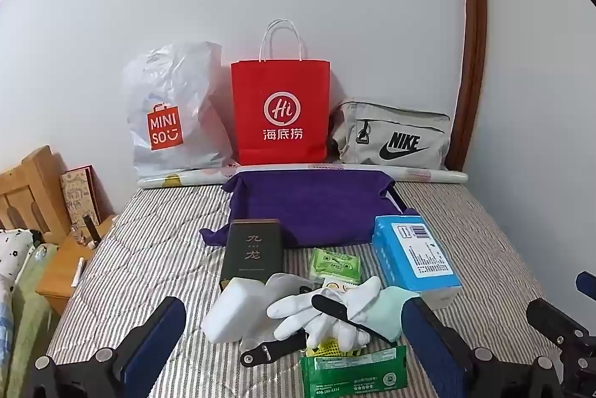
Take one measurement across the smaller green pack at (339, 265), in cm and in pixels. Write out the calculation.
True size ≈ 7.5 cm
Endpoints: (310, 263), (360, 268)
Size in the image = √((360 − 310)² + (268 − 263)²) = 50 px
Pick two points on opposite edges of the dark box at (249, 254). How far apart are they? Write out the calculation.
True size ≈ 7.7 cm
Endpoints: (224, 254), (282, 254)
Size in the image = 282 − 224 = 58 px
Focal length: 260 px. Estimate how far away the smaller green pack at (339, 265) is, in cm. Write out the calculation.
Depth = focal length × true size / size in the image = 260 × 7.5 / 50 = 39.0 cm
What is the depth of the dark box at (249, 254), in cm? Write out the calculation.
Depth = focal length × true size / size in the image = 260 × 7.7 / 58 = 34.5 cm
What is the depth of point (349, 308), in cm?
26.5
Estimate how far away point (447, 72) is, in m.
0.620
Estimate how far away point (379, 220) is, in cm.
40.0
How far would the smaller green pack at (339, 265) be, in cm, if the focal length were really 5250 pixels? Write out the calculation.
Depth = focal length × true size / size in the image = 5250 × 7.5 / 50 = 787.5 cm
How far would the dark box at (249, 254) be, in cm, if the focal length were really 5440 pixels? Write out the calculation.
Depth = focal length × true size / size in the image = 5440 × 7.7 / 58 = 722.2 cm
